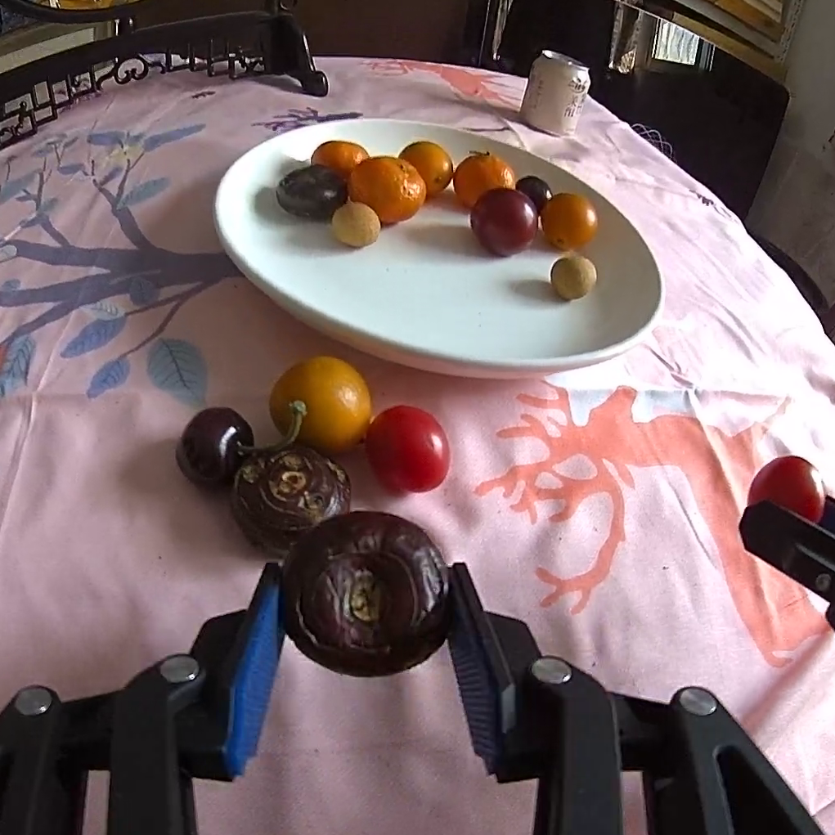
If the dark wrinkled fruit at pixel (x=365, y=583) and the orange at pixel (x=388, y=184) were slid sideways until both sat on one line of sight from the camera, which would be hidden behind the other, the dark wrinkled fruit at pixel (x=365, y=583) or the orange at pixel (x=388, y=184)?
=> the orange
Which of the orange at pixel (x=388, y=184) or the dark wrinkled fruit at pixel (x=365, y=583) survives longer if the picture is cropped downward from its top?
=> the dark wrinkled fruit
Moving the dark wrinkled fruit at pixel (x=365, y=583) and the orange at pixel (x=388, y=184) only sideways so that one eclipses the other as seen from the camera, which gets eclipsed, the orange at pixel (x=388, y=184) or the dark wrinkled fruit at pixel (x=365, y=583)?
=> the orange
